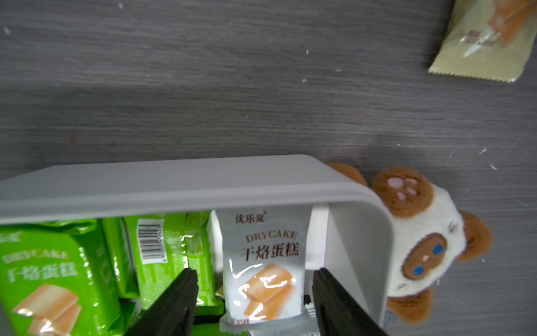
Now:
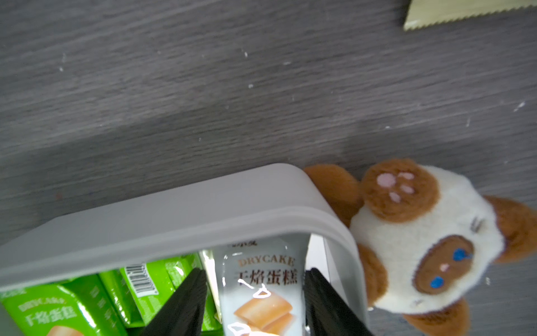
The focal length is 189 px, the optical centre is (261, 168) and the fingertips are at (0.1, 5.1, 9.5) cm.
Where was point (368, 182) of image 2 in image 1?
[380, 182]
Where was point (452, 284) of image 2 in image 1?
[427, 273]
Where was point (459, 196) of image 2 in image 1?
[443, 204]
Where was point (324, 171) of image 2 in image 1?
[346, 169]
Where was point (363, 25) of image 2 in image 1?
[401, 59]
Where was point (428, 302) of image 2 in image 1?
[408, 287]
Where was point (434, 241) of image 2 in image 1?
[423, 235]
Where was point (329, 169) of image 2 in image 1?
[348, 169]
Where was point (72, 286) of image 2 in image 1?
[81, 239]
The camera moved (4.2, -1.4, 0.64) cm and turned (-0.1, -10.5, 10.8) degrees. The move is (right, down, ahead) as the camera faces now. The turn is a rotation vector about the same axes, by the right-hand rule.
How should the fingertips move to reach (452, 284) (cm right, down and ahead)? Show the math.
Match in image 1: (427, 273)
Lens distortion: small
Corrected for the turn = (427, 273) rotated by (0.1, 10.5, -10.8) degrees = (524, 252)
Parallax in x = 524 - 452 = 72 px
Pixels from centre = 524 - 261 = 263 px
Depth = (focal length × move right - pixels from centre × move ahead) / parallax = (189 × 4.2 - 263 × 0.64) / 72 = (793.8 - 168.32) / 72 = 625.48 / 72 = 8.7 cm
Right of the camera ≈ 8.9 cm
Down from the camera ≈ 5.0 cm
From the fingertips = (right, down, depth) - fingertips = (8.9, 5.0, 8.7) - (0.1, 5.1, 9.5) = (8.8, -0.1, -0.8) cm
If I closed now, would that point be between the fingertips? no
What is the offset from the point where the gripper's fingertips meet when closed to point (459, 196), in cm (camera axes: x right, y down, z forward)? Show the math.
Match in image 1: (443, 204)
Lens distortion: small
Corrected for the turn = (443, 204) rotated by (0.1, 10.5, -10.8) degrees = (530, 165)
Parallax in x = 530 - 459 = 71 px
Pixels from centre = 530 - 261 = 269 px
Depth = (focal length × move right - pixels from centre × move ahead) / parallax = (189 × 4.2 - 269 × 0.64) / 71 = (793.8 - 172.16) / 71 = 621.64 / 71 = 8.8 cm
Right of the camera = (x - centre x) × depth / focal length = (459 - 261) × 8.8 / 189 = 9.2 cm
Down from the camera = (y - centre y) × depth / focal length = (196 - 168) × 8.8 / 189 = 1.3 cm
From the fingertips = (right, down, depth) - fingertips = (9.2, 1.3, 8.8) - (0.1, 5.1, 9.5) = (9.1, -3.8, -0.7) cm
If I closed now, would that point be between the fingertips? no
